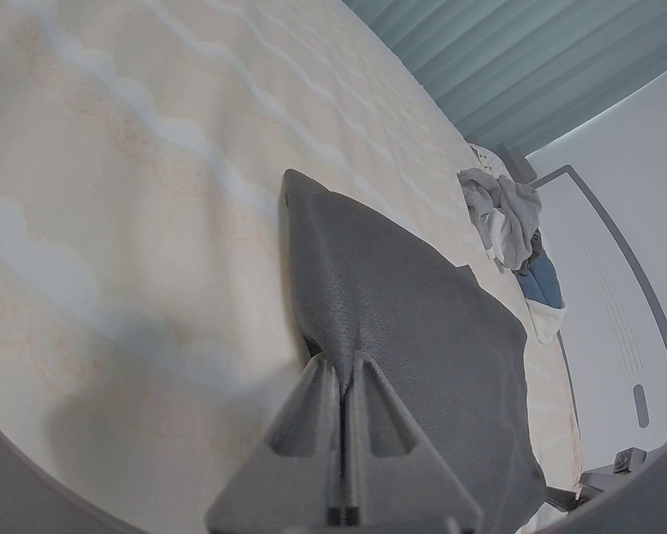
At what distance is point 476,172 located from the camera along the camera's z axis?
44.7 cm

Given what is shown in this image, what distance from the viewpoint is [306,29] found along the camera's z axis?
0.794 feet

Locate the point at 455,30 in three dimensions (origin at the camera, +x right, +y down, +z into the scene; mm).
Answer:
(634, -1189, 880)

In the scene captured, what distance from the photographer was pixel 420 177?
0.289 m

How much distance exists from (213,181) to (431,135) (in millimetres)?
480

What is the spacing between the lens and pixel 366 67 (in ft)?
1.156

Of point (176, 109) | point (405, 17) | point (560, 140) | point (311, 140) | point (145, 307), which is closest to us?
point (145, 307)

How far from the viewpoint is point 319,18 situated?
0.307 metres

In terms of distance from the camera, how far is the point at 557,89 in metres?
0.941

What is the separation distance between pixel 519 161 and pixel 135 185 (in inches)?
73.09

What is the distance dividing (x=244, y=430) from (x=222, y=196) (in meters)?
0.089

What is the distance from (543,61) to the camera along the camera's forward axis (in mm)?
850

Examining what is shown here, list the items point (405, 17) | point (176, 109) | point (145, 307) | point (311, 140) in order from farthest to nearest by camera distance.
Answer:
point (405, 17)
point (311, 140)
point (176, 109)
point (145, 307)

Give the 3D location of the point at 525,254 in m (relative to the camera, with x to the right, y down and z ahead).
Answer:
(0.346, -0.012, 0.394)

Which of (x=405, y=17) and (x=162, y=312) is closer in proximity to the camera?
(x=162, y=312)

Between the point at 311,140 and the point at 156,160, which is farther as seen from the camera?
the point at 311,140

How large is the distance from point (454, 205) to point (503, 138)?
151.4cm

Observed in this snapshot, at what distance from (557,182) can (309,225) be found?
63.83 inches

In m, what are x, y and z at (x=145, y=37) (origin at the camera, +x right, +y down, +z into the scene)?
(-0.108, -0.123, 0.086)

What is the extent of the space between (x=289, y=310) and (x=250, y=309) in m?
0.017

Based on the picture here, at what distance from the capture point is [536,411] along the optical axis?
1.104 feet

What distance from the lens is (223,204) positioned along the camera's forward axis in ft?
0.329

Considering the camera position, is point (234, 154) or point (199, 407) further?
point (234, 154)
